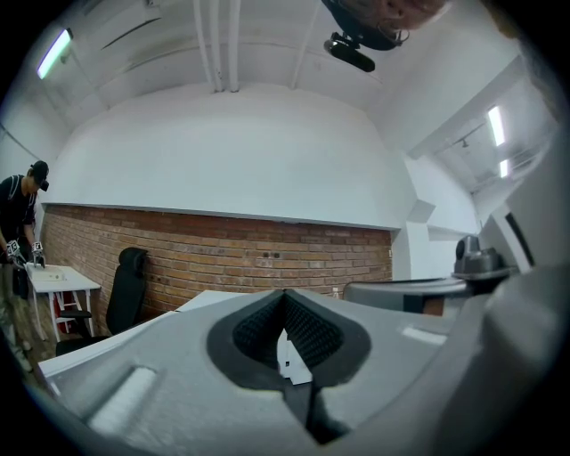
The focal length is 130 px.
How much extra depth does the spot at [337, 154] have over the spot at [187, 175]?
The additional distance from the camera to the spot at [337, 154], beyond the spot at [187, 175], is 0.27 meters.

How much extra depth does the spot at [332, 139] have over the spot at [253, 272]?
The additional distance from the camera to the spot at [332, 139], beyond the spot at [253, 272], is 0.24 meters.

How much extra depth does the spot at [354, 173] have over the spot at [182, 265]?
The additional distance from the camera to the spot at [354, 173], beyond the spot at [182, 265], is 0.27 meters.

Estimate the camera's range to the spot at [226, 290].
From the viewpoint of this photo, the spot at [226, 290] is 0.75 meters away.

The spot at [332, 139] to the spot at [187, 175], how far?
The direct distance between the spot at [332, 139] and the spot at [187, 175] works out to 1.20 meters.

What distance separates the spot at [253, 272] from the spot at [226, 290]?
A string stretched from the spot at [253, 272] to the spot at [226, 290] would measure 0.21 meters.

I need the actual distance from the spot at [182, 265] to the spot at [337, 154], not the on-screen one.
A string stretched from the spot at [182, 265] to the spot at [337, 154] would measure 1.43 meters.

